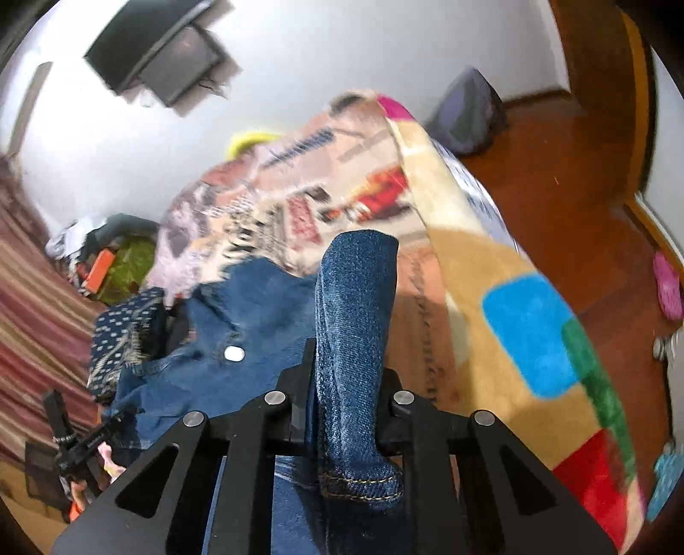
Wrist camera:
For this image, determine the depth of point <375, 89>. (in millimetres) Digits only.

1043

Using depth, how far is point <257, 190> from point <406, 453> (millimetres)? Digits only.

604

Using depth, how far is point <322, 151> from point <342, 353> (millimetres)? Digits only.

541

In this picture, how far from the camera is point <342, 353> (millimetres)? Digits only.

92

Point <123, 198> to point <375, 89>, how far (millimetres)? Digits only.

1635

